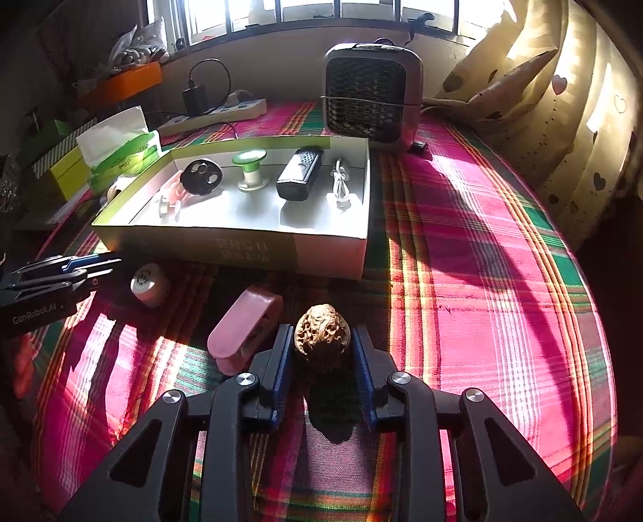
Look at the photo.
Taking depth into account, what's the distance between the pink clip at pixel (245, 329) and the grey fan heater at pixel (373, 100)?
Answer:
About 25.2 cm apart.
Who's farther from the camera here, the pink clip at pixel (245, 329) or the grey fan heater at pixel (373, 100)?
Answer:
The grey fan heater, I'd say.
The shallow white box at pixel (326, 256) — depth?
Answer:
Approximately 13.8 cm.
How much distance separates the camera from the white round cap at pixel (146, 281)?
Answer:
Roughly 13.5 cm from the viewpoint.
